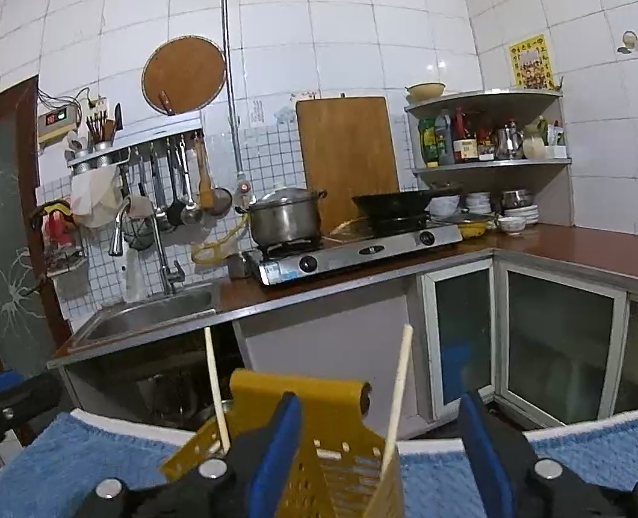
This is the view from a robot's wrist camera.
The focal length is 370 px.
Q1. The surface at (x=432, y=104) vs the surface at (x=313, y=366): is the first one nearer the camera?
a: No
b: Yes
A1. a

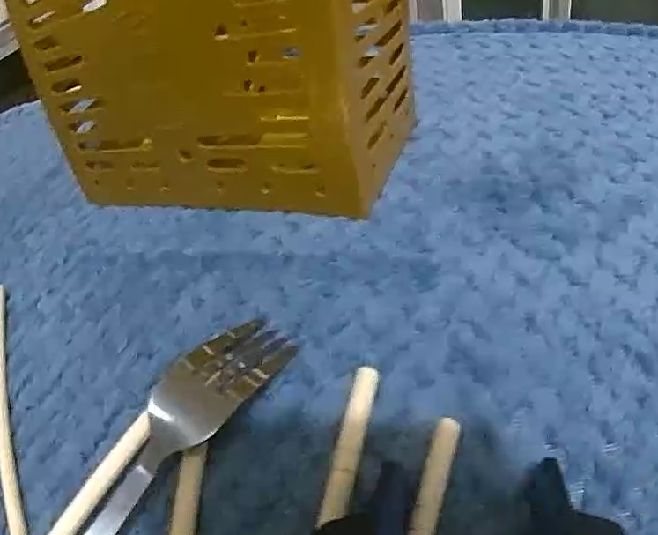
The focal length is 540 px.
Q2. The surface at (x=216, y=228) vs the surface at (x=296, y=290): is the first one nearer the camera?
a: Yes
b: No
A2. b

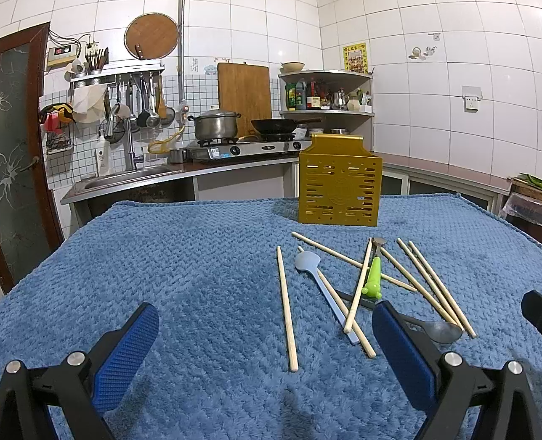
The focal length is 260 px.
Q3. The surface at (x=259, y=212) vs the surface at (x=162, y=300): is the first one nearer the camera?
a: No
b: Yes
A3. a

